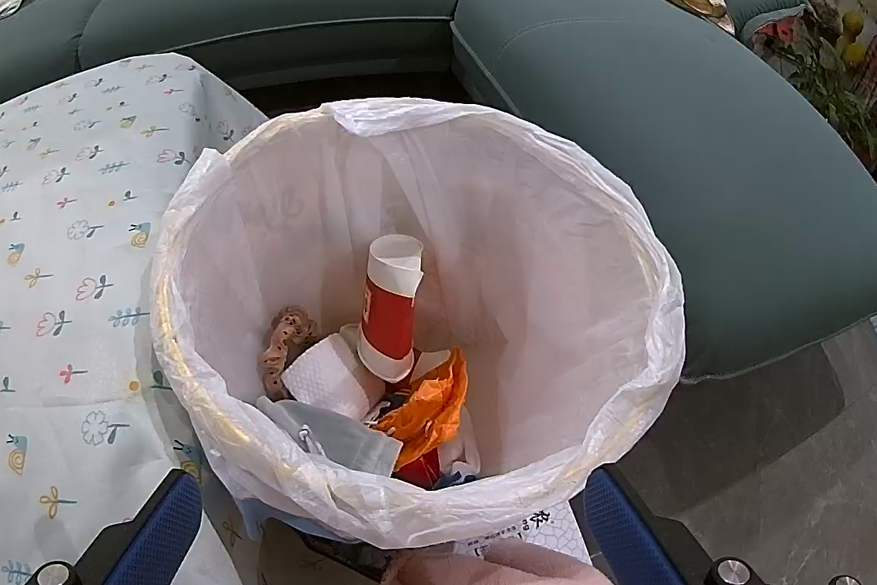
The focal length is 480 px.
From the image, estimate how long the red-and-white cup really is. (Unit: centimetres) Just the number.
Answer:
10.5
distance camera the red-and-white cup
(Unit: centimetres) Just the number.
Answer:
31.1
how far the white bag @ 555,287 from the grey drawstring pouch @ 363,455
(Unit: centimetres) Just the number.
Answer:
16.8
